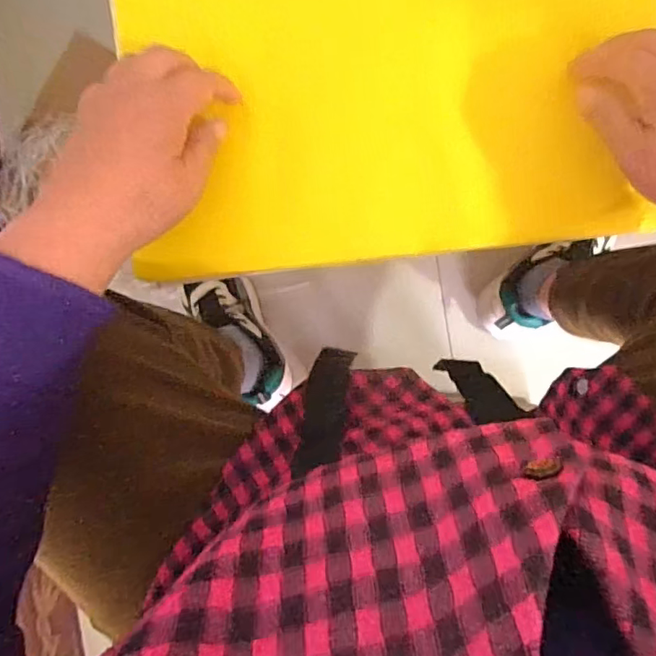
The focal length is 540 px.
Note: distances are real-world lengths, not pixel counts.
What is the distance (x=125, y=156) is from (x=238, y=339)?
0.396m

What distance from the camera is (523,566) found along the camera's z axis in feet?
0.540

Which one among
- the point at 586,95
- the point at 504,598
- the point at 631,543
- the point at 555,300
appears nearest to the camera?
the point at 504,598

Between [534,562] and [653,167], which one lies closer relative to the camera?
[534,562]

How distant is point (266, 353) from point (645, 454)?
1.476 ft

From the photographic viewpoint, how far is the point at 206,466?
40.8cm

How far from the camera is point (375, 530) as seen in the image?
0.203m

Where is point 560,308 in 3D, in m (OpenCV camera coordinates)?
(0.270, -0.023, 0.592)

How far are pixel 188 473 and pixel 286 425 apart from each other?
0.074 metres

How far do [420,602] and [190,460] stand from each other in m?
0.256

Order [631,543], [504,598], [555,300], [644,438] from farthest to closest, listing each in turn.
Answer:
[555,300] → [644,438] → [631,543] → [504,598]

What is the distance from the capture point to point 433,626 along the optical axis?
0.551 ft

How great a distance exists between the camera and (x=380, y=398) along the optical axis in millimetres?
393

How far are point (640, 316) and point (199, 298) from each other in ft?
1.743

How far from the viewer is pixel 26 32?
33.88 inches

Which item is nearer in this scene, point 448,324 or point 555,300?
point 555,300

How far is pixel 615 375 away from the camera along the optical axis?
37.3 cm

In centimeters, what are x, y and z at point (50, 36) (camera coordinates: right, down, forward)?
(-44.9, -48.1, 89.0)

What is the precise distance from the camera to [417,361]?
2.391 feet

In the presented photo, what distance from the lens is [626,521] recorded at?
18.9cm

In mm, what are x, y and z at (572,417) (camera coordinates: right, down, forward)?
(171, 61, 363)

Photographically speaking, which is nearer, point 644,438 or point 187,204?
point 187,204

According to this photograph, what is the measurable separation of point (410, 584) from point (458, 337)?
626mm
